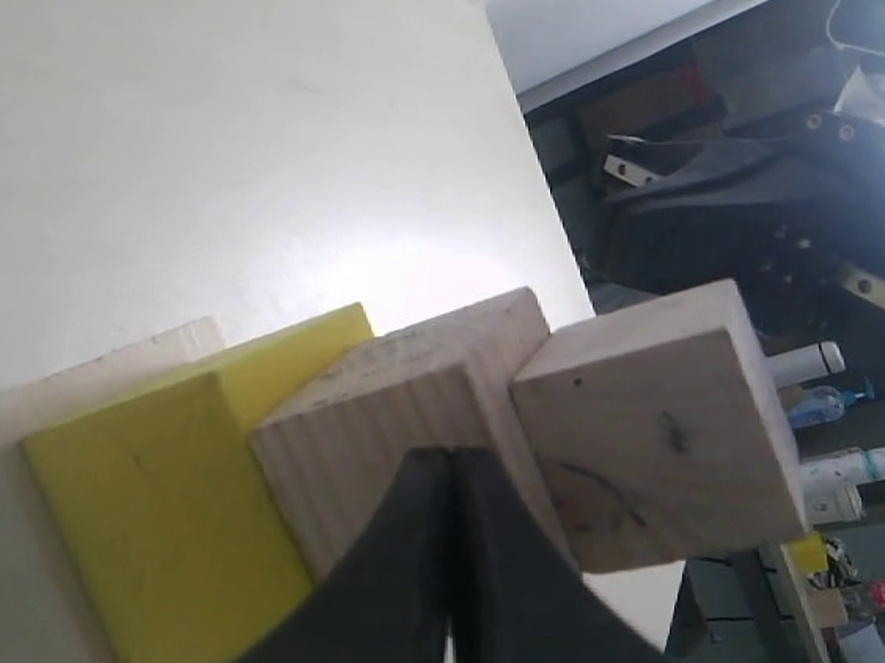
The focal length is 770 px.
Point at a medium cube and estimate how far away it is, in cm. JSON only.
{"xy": [396, 413], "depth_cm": 13.9}
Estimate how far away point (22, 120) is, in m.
0.30
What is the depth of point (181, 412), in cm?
15.5
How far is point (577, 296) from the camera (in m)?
0.90
